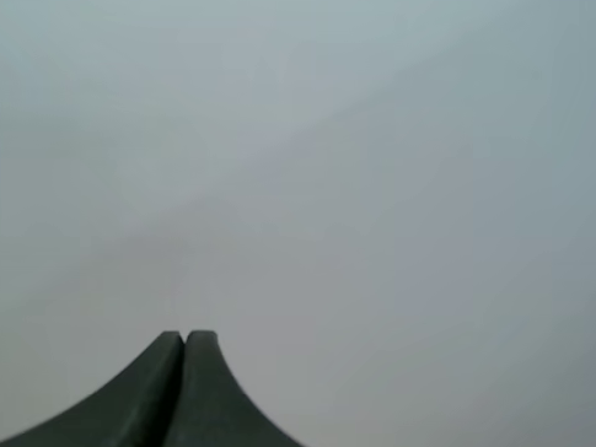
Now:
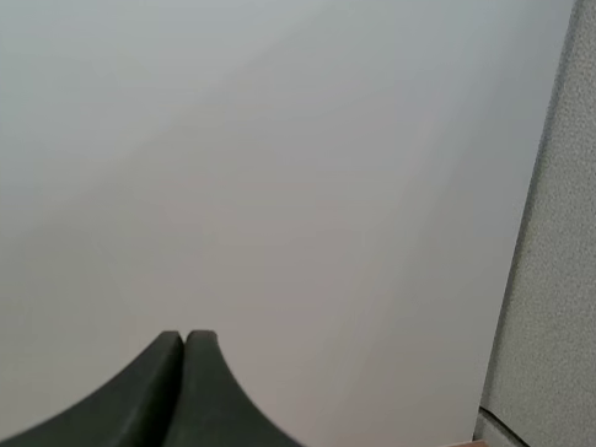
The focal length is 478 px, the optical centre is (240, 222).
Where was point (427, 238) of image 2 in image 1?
out of view
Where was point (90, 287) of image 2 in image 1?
[259, 294]
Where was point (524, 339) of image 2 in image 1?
out of view
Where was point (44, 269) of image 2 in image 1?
[207, 263]
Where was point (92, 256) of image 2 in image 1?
[272, 257]
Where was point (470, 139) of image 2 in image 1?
out of view
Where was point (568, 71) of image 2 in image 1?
out of view
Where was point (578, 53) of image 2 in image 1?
out of view
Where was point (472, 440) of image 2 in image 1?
out of view
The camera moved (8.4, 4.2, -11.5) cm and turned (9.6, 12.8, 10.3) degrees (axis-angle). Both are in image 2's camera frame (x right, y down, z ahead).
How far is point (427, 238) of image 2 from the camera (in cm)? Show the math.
In image 1: out of view, so can't triangulate
Estimated depth: about 45.3 cm
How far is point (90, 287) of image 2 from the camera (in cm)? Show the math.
In image 1: (259, 294)
Lens distortion: small
Corrected for the turn = (259, 294) rotated by (-9.6, -12.8, -10.3) degrees = (171, 385)
Parallax in y = 385 - 287 = 98 px
Pixels from centre = 385 - 222 = 163 px
Depth = (focal length * move down - pixels from centre * move ahead) / parallax = (478 * 4.2 - 163 * (-11.5)) / 98 = (2007.6 - (-1874.5)) / 98 = 3882.1 / 98 = 39.6 cm
